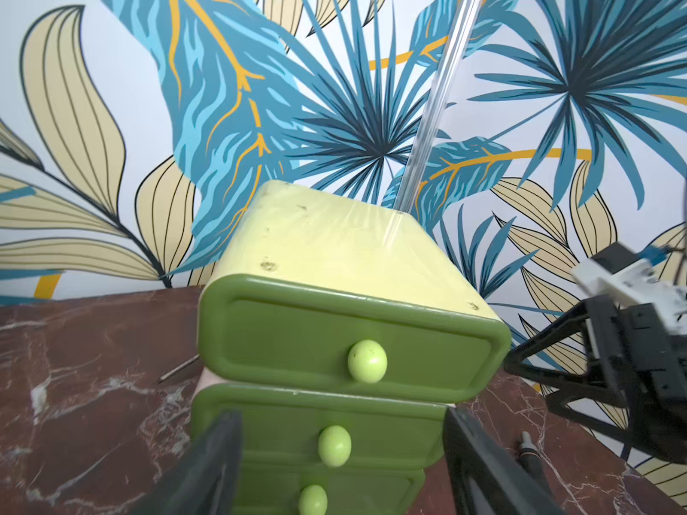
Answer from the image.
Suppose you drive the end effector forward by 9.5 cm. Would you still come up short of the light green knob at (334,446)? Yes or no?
No.
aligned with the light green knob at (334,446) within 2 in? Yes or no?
No.
